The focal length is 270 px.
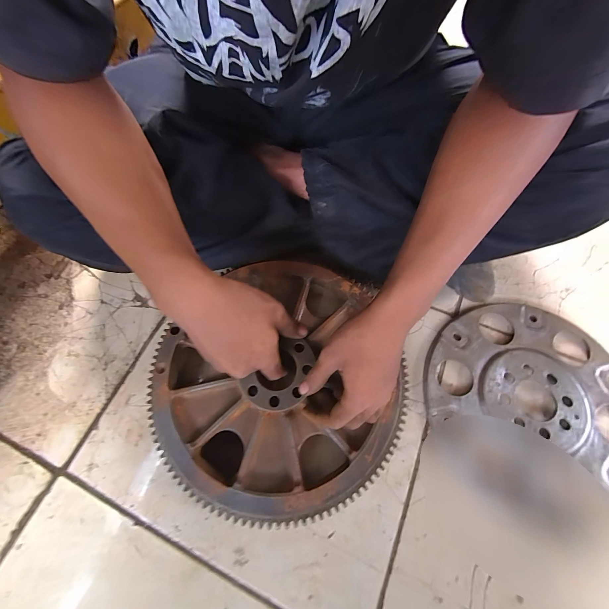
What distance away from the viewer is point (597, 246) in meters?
0.435

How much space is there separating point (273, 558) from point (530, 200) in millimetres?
469

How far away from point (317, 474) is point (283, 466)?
0.057 meters

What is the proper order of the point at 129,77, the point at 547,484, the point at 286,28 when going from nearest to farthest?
the point at 286,28
the point at 547,484
the point at 129,77

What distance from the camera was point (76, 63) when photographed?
213 mm

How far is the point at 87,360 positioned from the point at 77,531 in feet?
0.676

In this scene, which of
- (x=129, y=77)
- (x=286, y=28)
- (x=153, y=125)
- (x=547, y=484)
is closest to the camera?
(x=286, y=28)

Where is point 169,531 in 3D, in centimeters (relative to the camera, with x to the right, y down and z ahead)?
(-15.8, 26.6, 31.3)

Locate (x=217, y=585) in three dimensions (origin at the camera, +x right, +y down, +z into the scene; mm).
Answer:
(-96, 310, 294)

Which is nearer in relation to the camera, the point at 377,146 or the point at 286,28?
the point at 286,28

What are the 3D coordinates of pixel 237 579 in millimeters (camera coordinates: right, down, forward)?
(-75, 304, 296)

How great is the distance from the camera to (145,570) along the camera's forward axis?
302 millimetres

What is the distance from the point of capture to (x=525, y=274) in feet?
1.389

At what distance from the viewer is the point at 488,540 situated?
29.4 cm

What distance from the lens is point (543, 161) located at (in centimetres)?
23.0

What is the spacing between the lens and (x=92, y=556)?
0.997 ft

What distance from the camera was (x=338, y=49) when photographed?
0.218 meters

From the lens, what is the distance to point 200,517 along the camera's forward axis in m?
0.317

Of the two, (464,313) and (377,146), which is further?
(464,313)

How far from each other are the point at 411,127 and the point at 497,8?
0.479ft

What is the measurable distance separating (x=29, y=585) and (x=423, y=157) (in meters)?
0.646

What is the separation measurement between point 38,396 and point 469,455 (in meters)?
0.580

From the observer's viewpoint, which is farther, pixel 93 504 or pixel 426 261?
pixel 93 504
